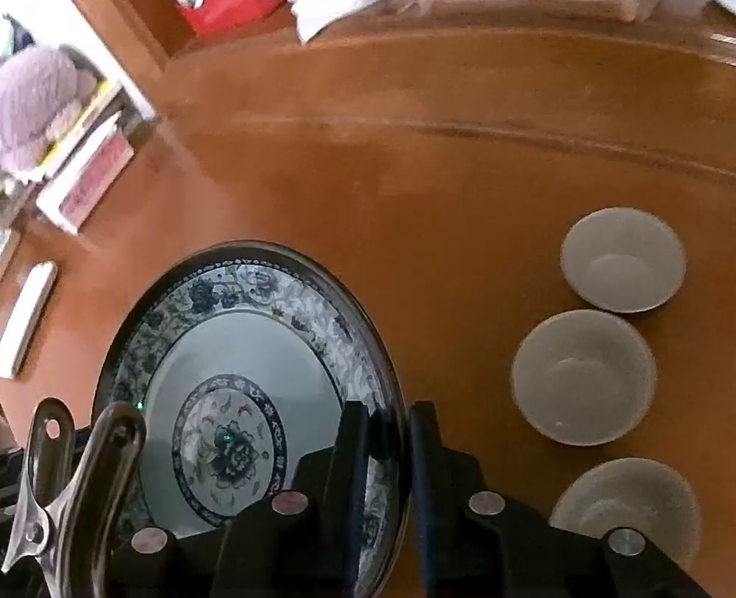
The surface at (505, 327) is how far from the camera? No need to be exact. Tell me briefly.
Answer: Somewhere near 23 cm.
The surface at (479, 18) is how far from the camera? No need to be exact. Tell me briefly.
Answer: Somewhere near 23 cm.
The surface at (162, 115) is how far from the camera? No need to be exact. Tell me briefly.
Answer: Somewhere near 54 cm.
The surface at (343, 77) is how far from the camera? No need to be exact. Tell me briefly.
Answer: Somewhere near 33 cm.
The surface at (453, 69) is how far from the camera? No need to be exact. Tell me briefly.
Answer: Somewhere near 27 cm.
The surface at (665, 92) is how far from the camera? No need to be exact. Tell me briefly.
Answer: Somewhere near 20 cm.
I want to know how far the surface at (238, 429) is from the camera. No need to be exact. Tell me briefly.
Answer: That's 15 cm.
What's the spatial distance between the surface at (343, 77) and the surface at (665, 92)? No need to be exact. Tell me briefly.
Answer: Around 23 cm.
